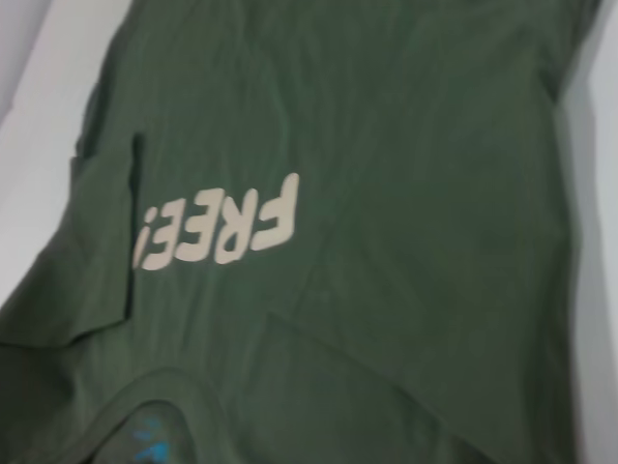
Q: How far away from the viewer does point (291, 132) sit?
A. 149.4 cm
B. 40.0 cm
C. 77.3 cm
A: B.
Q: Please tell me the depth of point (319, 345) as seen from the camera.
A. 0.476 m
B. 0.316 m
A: B.
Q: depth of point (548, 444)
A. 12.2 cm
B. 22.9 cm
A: B.
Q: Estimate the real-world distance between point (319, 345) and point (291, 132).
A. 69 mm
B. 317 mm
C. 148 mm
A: C.
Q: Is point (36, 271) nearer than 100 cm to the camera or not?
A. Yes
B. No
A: A.
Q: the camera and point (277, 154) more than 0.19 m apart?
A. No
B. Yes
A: B.
